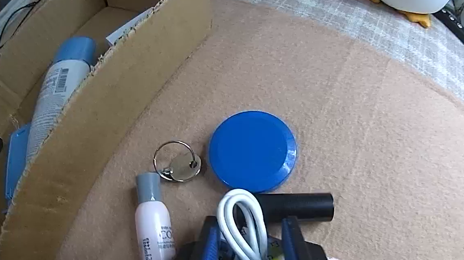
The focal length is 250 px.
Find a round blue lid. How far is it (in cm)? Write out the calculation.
Pixel: (253, 157)
Opposite edges: (209, 141), (295, 160)
Apparent span = sqrt((295 - 209)**2 + (160 - 141)**2) = 88 px
True span ~ 5.0 cm
Distance = focal length * true span / apparent span = 250 * 5.0 / 88 = 14.2 cm
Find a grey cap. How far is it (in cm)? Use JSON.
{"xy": [148, 187], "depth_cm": 13.3}
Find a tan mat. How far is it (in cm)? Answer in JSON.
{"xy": [412, 202], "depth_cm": 13.8}
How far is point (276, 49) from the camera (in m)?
0.180
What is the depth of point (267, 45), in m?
0.182
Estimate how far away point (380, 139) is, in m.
0.153
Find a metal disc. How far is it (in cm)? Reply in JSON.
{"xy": [178, 163], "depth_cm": 15.1}
